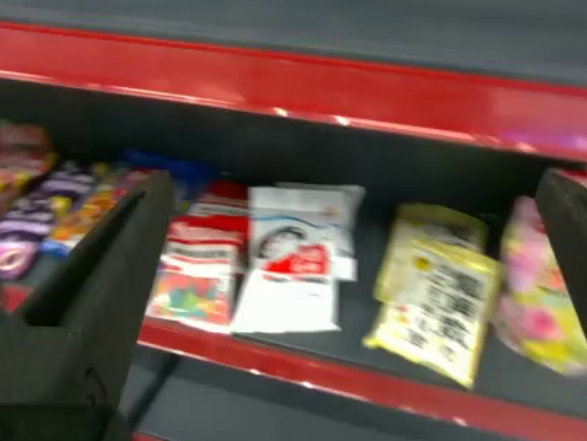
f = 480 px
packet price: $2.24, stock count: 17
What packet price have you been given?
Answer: The packet price is $2.24.
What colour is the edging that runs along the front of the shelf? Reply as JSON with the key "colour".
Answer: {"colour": "red"}
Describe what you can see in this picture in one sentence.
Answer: Several colourful packets lie in a row on a dark shelf with shiny edging, with black gripper fingers at the sides of the view.
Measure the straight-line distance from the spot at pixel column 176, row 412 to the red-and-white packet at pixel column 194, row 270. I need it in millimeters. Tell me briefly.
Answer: Around 454 mm.
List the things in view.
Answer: Packets, a shelf, gripper fingers
